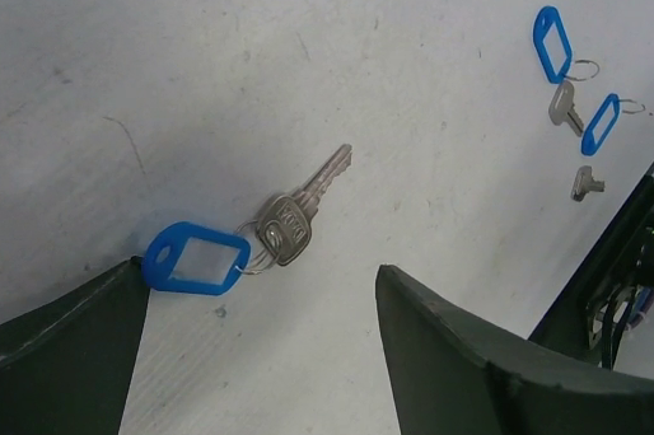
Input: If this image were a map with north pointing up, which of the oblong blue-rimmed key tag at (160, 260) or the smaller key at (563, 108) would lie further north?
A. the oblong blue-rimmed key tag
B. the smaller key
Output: B
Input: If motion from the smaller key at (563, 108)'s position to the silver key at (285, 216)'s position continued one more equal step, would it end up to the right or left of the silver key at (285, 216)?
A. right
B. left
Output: B
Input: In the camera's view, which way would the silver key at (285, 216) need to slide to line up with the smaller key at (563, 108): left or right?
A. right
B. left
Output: A
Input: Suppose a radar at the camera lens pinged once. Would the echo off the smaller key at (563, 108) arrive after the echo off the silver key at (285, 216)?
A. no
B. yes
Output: B
